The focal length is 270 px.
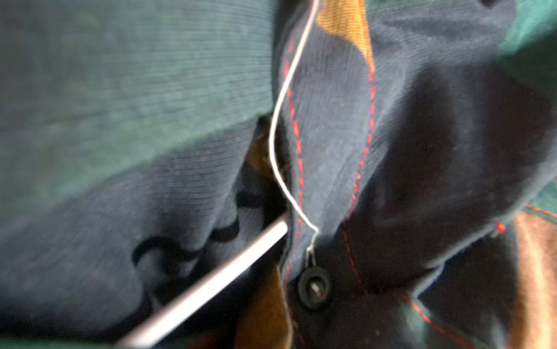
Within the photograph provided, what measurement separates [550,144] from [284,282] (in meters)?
0.10

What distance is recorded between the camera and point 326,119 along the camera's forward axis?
3.31 inches

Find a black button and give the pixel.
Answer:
(314, 285)

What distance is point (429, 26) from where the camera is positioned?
0.09 metres

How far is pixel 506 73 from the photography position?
0.312 ft

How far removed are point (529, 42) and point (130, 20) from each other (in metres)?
0.12

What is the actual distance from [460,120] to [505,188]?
2.4 cm

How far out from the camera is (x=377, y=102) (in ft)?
0.29

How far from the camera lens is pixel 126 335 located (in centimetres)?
6.8

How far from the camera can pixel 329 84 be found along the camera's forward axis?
0.08 meters

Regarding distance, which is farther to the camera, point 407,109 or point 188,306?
point 407,109

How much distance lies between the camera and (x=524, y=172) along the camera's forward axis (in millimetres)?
88

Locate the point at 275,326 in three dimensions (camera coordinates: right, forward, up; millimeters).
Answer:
(-1, 78, -39)

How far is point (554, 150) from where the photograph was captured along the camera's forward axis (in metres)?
0.09

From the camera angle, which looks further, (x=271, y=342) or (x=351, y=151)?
(x=351, y=151)

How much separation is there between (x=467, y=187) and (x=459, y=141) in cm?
1.4

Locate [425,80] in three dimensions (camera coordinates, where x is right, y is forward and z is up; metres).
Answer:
(0.050, 0.093, 0.031)
